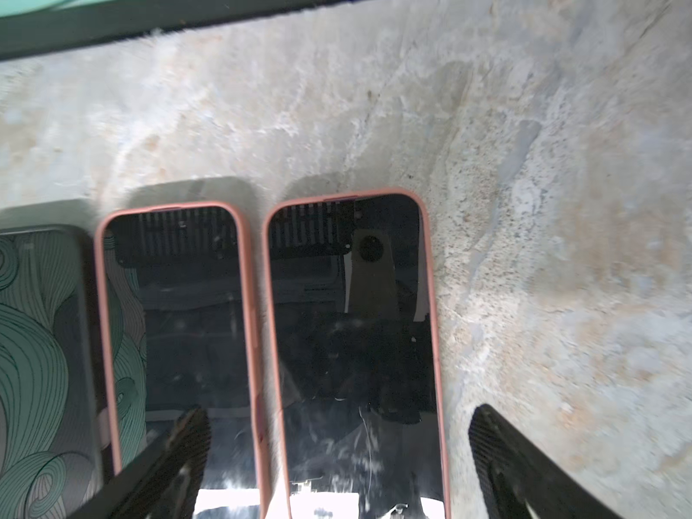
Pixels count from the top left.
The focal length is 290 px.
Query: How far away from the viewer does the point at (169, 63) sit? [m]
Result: The depth of the point at (169, 63) is 0.144 m.
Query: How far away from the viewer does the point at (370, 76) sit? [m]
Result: The depth of the point at (370, 76) is 0.137 m.
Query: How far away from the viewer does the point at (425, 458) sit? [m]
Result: The depth of the point at (425, 458) is 0.133 m.
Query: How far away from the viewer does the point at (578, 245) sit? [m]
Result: The depth of the point at (578, 245) is 0.133 m.
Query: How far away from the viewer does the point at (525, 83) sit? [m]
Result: The depth of the point at (525, 83) is 0.133 m.
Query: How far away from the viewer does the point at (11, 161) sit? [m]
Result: The depth of the point at (11, 161) is 0.151 m.
